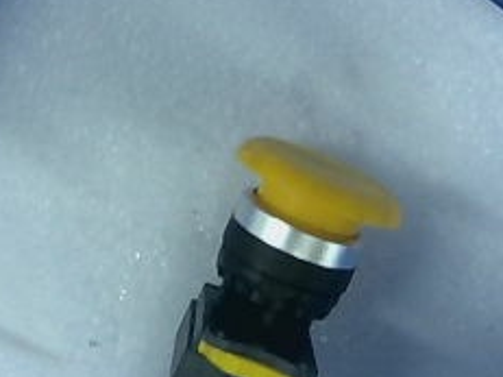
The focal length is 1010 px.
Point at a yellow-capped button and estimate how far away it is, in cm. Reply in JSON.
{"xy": [314, 190], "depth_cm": 21.3}
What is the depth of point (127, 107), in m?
0.24
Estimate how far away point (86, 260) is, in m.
0.24
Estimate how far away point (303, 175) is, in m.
0.21
